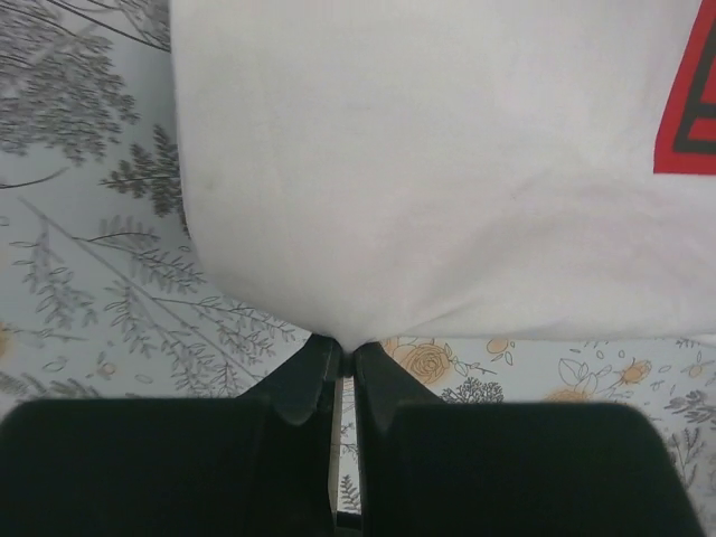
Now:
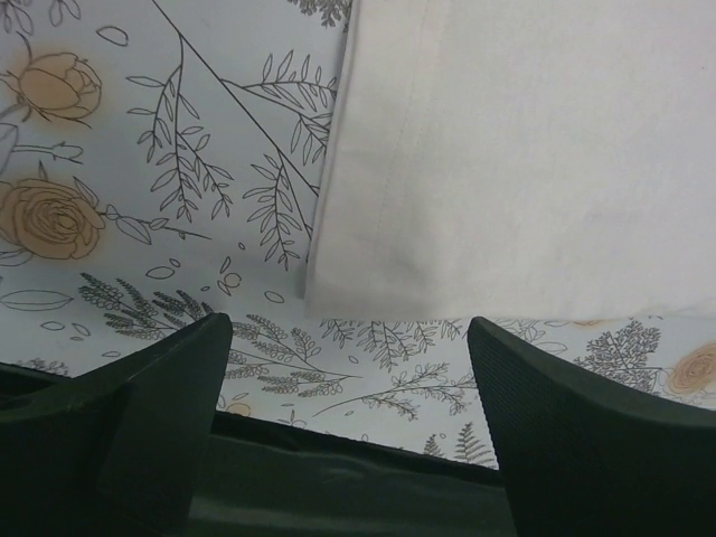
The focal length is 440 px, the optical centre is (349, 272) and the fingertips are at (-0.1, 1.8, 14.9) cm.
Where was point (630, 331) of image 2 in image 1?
[470, 387]
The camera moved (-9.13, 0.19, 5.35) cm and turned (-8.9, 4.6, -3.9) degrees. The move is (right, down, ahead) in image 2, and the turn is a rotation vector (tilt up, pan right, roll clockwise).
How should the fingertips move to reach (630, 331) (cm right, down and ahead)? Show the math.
Same point in image 1: (470, 387)
Lens distortion: small
With the camera's turn undone = (470, 387) rotated by (8.9, -4.6, 3.9) degrees = (424, 321)
Disparity in x = 424 - 630 = -206 px
Pixels from centre = 424 - 349 = 75 px
Depth = (focal length · move right - pixels from centre · move ahead) / disparity = (440 · (-9.13) - 75 · 5.35) / (-206) = (-4017.2 - 401.25) / (-206) = -4418.45 / (-206) = 21.4 cm
Right of the camera ≈ 13.8 cm
Down from the camera ≈ 2.9 cm
From the fingertips = (right, down, depth) - fingertips = (13.8, 2.9, 21.4) - (-0.1, 1.8, 14.9) = (13.9, 1.1, 6.5) cm
Is that point where the fingertips would close? no
